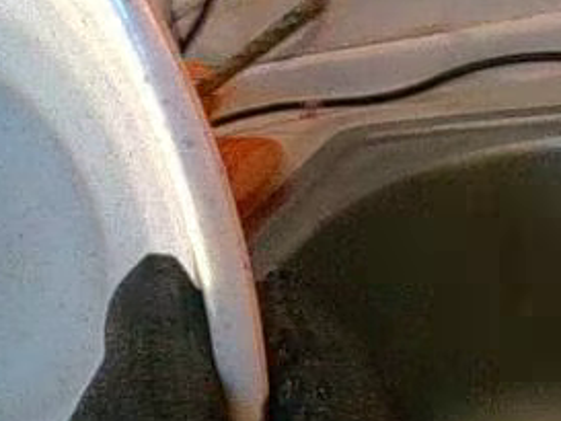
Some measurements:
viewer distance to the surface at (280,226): 395 millimetres
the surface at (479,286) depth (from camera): 433 millimetres
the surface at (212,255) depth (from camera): 72 millimetres
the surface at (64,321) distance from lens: 123 millimetres
